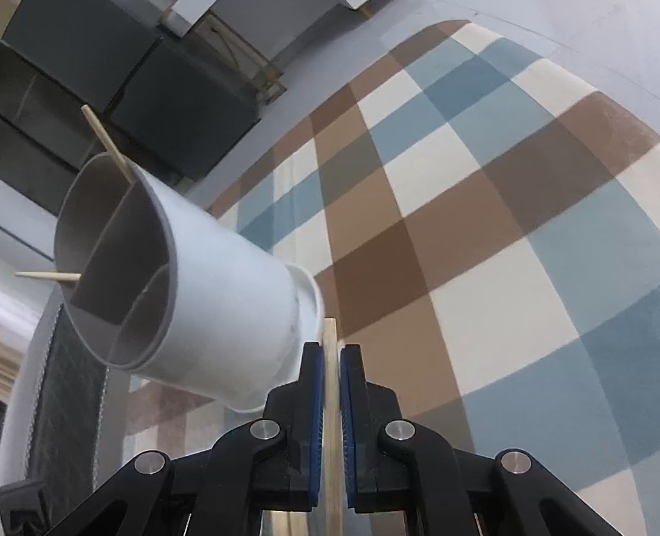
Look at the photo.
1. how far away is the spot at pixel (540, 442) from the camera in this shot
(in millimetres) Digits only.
129
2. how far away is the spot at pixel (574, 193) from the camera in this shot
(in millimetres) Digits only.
168
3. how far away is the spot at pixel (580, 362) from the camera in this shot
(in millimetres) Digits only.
133
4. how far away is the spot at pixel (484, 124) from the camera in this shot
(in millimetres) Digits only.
235
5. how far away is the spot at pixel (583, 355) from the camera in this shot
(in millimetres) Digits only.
133
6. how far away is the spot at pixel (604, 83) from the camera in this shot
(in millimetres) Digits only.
540
